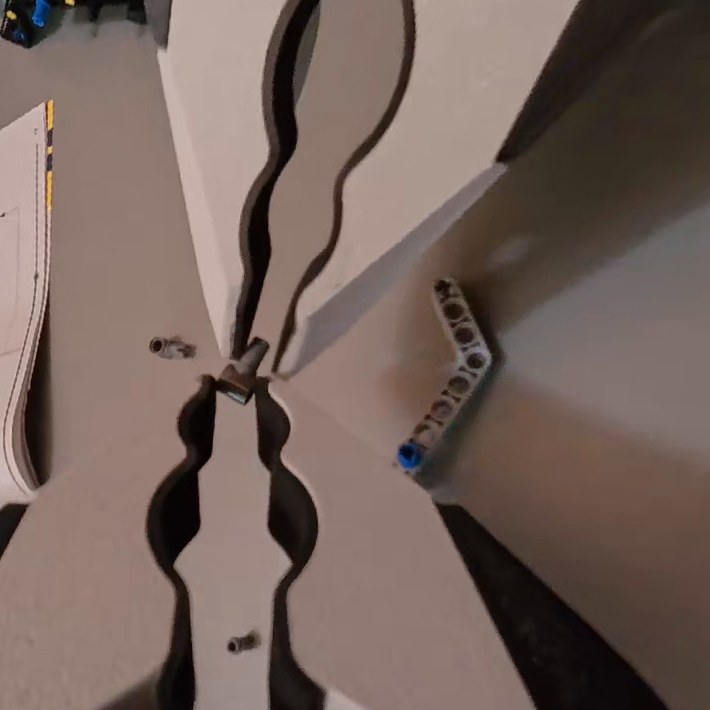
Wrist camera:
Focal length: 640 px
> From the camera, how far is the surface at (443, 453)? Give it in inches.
7.6 inches
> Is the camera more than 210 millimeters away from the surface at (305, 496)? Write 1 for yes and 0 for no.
0
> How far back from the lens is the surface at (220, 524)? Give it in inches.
8.4 inches
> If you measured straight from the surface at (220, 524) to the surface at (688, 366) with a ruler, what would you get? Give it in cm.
14.2 centimeters
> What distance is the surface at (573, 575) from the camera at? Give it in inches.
6.7 inches
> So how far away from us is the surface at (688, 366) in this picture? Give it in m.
0.176 meters
